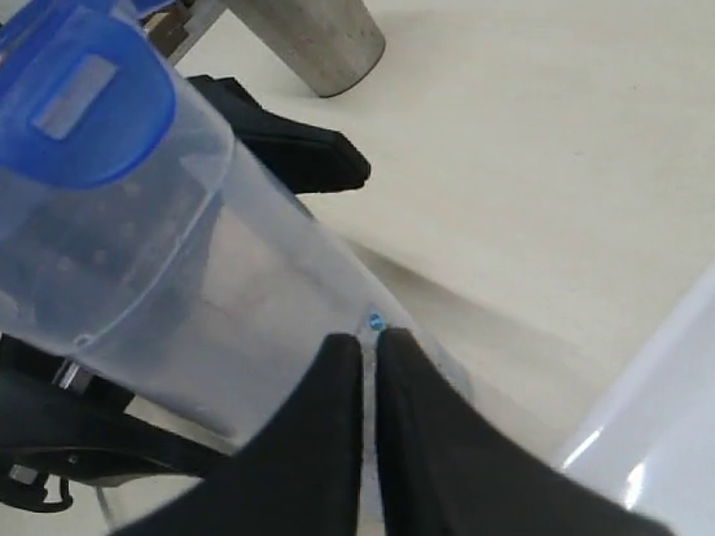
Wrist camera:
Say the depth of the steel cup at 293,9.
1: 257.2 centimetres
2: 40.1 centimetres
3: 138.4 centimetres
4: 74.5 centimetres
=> 2: 40.1 centimetres
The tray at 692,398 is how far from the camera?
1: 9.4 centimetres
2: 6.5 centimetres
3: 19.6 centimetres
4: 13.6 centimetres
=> 3: 19.6 centimetres
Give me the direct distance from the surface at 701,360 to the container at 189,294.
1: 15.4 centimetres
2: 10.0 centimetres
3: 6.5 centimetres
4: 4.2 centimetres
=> 1: 15.4 centimetres
